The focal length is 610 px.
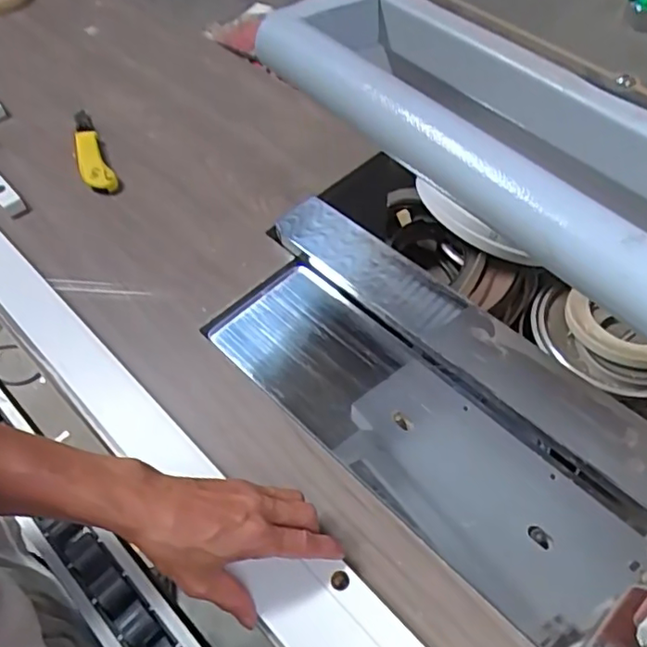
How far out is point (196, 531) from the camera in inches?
16.40

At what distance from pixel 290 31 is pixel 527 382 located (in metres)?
0.378

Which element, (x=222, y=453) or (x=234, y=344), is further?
(x=234, y=344)

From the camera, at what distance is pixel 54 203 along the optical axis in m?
0.739

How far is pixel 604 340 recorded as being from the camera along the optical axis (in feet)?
3.738

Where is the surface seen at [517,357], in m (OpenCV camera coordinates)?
(0.184, 0.032, 0.579)

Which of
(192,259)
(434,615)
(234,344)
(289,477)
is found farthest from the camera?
(192,259)

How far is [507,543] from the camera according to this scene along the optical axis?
85.3 centimetres

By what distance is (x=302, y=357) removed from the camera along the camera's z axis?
0.615 meters

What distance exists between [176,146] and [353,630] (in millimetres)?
634

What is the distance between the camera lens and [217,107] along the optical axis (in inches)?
33.96

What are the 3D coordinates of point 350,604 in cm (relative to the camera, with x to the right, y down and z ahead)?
(2.1, 21.4, 46.4)

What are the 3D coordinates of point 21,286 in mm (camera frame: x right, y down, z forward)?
(-320, -39, 649)

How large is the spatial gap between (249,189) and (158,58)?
13.75 inches

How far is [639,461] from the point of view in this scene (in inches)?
20.09

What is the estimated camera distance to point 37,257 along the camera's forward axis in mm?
691

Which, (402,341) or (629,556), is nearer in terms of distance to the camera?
(402,341)

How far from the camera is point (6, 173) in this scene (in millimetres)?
771

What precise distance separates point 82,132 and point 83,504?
56.3cm

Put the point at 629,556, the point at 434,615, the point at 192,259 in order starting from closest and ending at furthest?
the point at 434,615
the point at 192,259
the point at 629,556

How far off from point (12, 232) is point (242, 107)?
0.343m

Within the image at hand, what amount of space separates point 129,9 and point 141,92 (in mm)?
201

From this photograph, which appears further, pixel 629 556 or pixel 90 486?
pixel 629 556
